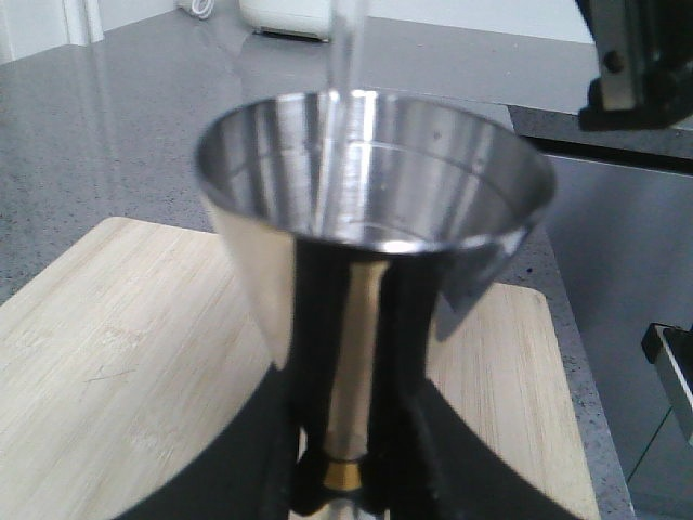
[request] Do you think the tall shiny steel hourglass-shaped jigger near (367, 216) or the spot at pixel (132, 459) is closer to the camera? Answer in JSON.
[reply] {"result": "tall shiny steel hourglass-shaped jigger near (367, 216)"}
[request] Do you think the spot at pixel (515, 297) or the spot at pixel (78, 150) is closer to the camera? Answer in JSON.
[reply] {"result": "spot at pixel (515, 297)"}
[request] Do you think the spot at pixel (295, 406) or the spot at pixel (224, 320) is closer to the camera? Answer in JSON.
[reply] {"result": "spot at pixel (295, 406)"}
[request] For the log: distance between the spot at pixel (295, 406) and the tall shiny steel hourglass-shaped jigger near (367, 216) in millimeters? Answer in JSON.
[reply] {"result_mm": 52}
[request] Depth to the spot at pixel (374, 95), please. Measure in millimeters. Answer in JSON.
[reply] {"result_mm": 114}
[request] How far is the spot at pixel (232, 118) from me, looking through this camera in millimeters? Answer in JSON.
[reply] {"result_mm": 99}
